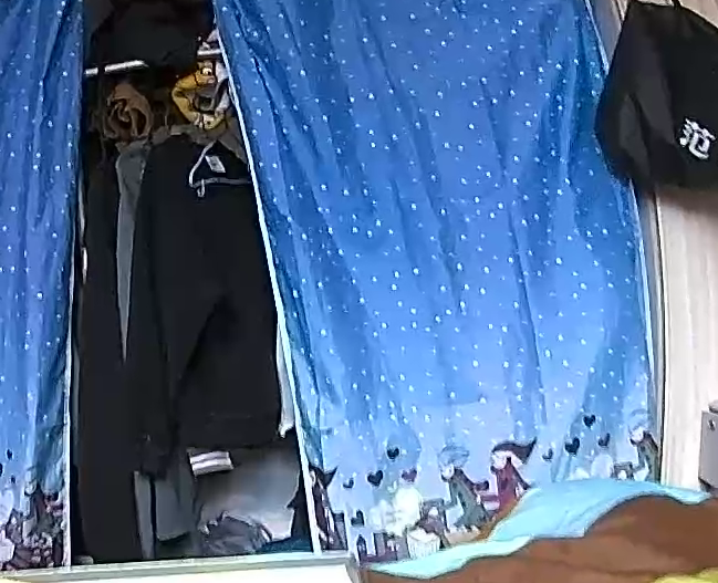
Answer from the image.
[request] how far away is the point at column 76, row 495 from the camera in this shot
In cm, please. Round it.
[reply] Close to 112cm.
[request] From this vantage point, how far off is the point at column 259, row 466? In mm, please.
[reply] Estimated at 1497mm.
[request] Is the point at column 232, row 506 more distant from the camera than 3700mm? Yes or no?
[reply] No.
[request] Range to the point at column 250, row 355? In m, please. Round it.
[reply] Close to 1.23m.
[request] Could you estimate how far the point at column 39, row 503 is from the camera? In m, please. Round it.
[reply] About 1.07m.
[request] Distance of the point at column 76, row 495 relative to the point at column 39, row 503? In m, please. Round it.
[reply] Close to 0.08m.
